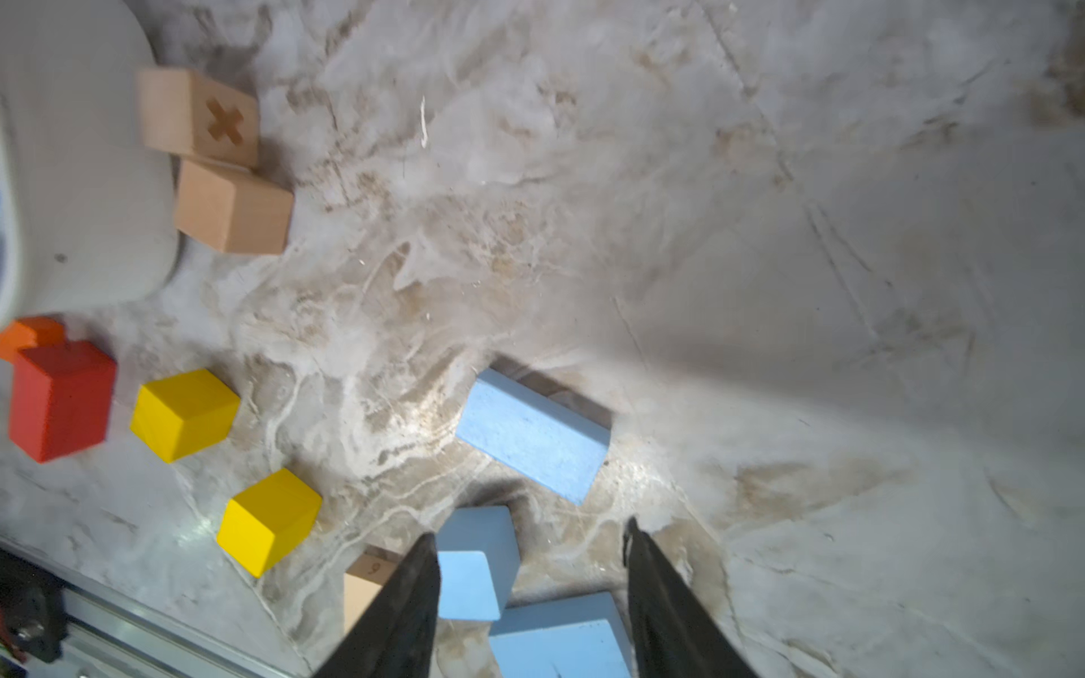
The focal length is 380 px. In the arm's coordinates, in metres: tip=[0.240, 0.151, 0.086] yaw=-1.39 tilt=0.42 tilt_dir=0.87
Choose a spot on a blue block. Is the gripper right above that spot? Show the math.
Blue block: pixel (537, 436)
Going straight down, the gripper lands at: (577, 451)
Gap right in the picture ~ -0.016 m
Gap up in the picture ~ 0.005 m
Picture right, in the arm's axes = (cos(yaw), sin(yaw)) = (cos(-1.39), sin(-1.39)) = (0.180, -0.984)
Picture up, in the arm's axes = (-sin(yaw), cos(yaw)) = (0.984, 0.180)
Move = gap right * picture right + gap up * picture up = -0.016 * (0.180, -0.984) + 0.005 * (0.984, 0.180) = (0.002, 0.017) m
Goal = tip + move = (0.240, 0.151) + (0.002, 0.017) = (0.242, 0.168) m
Distance to move = sqrt(0.002**2 + 0.017**2) = 0.017 m
Lined up (within 0.02 m)? 0.017 < 0.02, so yes
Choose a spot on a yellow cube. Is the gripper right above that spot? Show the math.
Yellow cube: pixel (269, 516)
Going straight down, the gripper lands at: (577, 451)
Gap right in the picture ~ -0.150 m
Gap up in the picture ~ -0.045 m
Picture right, in the arm's axes = (cos(yaw), sin(yaw)) = (cos(-1.39), sin(-1.39)) = (0.180, -0.984)
Picture up, in the arm's axes = (-sin(yaw), cos(yaw)) = (0.984, 0.180)
Move = gap right * picture right + gap up * picture up = -0.150 * (0.180, -0.984) + (-0.045) * (0.984, 0.180) = (-0.071, 0.139) m
Goal = tip + move = (0.240, 0.151) + (-0.071, 0.139) = (0.169, 0.290) m
Distance to move = sqrt((-0.071)**2 + 0.139**2) = 0.156 m
Lined up (within 0.02 m)? 0.156 >= 0.02, so no
